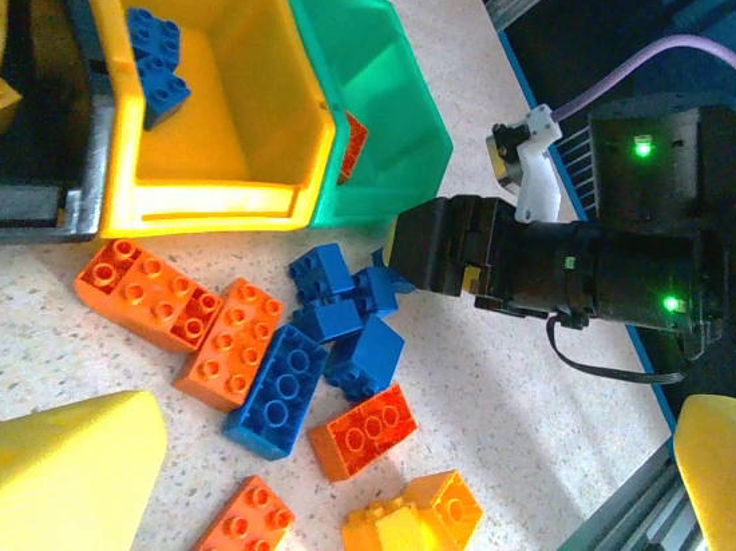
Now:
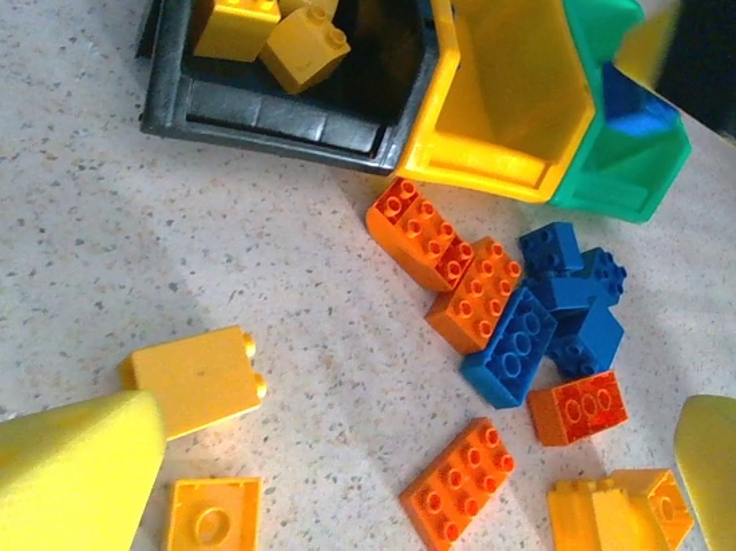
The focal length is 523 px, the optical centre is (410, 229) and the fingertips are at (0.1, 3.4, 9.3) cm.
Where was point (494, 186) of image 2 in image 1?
[238, 224]
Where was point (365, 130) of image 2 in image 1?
[43, 196]
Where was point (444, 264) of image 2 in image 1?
[183, 323]
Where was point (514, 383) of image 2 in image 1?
[284, 430]
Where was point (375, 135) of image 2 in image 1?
[57, 201]
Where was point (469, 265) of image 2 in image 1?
[215, 317]
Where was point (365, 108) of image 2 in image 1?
[45, 169]
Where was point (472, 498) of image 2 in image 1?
out of view
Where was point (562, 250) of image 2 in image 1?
[327, 275]
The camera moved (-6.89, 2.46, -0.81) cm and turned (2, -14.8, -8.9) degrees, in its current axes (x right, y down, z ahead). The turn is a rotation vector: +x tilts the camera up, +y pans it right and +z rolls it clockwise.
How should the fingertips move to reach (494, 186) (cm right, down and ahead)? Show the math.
In image 1: (238, 224)
Lens distortion: small
Corrected for the turn = (238, 224) rotated by (-2, 14.8, 8.9) degrees = (380, 227)
Disparity in x = 380 − 494 = -114 px
Pixels from centre = 380 − 410 = -30 px
Depth = (focal length × move right − pixels from centre × move ahead) ÷ disparity = (523 × (-6.89) − (-30) × (-0.81)) ÷ (-114) = (-3603.47 − 24.3) ÷ (-114) = -3627.77 ÷ (-114) = 31.8 cm
Right of the camera = (x − centre x) × depth ÷ focal length = (494 − 410) × 31.8 ÷ 523 = 5.1 cm
Down from the camera = (y − centre y) × depth ÷ focal length = (186 − 229) × 31.8 ÷ 523 = -2.6 cm
Offset = (right, down, depth) − fingertips = (5.1, -2.6, 31.8) − (0.1, 3.4, 9.3) = (5.0, -6.0, 22.5) cm
Between the fingers? no
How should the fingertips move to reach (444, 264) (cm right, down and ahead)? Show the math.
In image 1: (183, 323)
Lens distortion: small
Corrected for the turn = (183, 323) rotated by (-2, 14.8, 8.9) degrees = (317, 310)
Disparity in x = 317 − 444 = -127 px
Pixels from centre = 317 − 410 = -93 px
Depth = (focal length × move right − pixels from centre × move ahead) ÷ disparity = (523 × (-6.89) − (-93) × (-0.81)) ÷ (-127) = (-3603.47 − 75.33) ÷ (-127) = -3678.8 ÷ (-127) = 29.0 cm
Right of the camera = (x − centre x) × depth ÷ focal length = (444 − 410) × 29.0 ÷ 523 = 1.9 cm
Down from the camera = (y − centre y) × depth ÷ focal length = (264 − 229) × 29.0 ÷ 523 = 1.9 cm
Offset = (right, down, depth) − fingertips = (1.9, 1.9, 29.0) − (0.1, 3.4, 9.3) = (1.8, -1.5, 19.7) cm
Between the fingers? no
